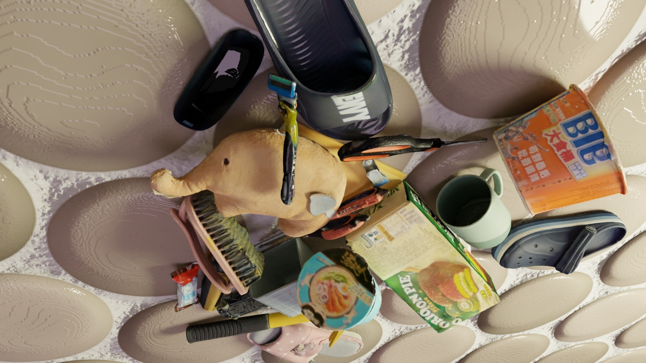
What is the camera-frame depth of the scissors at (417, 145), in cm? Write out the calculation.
Opposite edges: (338, 156), (486, 138)
Real size across the view: about 19.4 cm
Size in pixels = sqrt((486 - 338)^2 + (156 - 138)^2) = 149 px
Focal length: about 460 px
Distance from the camera = focal length * real size / size in pixels = 460 * 19.4 / 149 = 59.9 cm
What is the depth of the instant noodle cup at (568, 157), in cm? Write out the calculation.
Opposite edges: (570, 85), (623, 194)
Real size across the view: about 15.5 cm
Size in pixels = sqrt((623 - 570)^2 + (194 - 85)^2) = 121 px
Distance from the camera = focal length * real size / size in pixels = 460 * 15.5 / 121 = 58.9 cm
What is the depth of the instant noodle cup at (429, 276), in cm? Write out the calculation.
Opposite edges: (412, 229), (451, 305)
Real size across the view: about 14.9 cm
Size in pixels = sqrt((451 - 412)^2 + (305 - 229)^2) = 85 px
Distance from the camera = focal length * real size / size in pixels = 460 * 14.9 / 85 = 80.6 cm
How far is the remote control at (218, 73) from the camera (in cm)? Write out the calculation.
Opposite edges: (252, 33), (185, 127)
Real size across the view: about 12.3 cm
Size in pixels = sqrt((252 - 185)^2 + (127 - 33)^2) = 115 px
Distance from the camera = focal length * real size / size in pixels = 460 * 12.3 / 115 = 49.2 cm
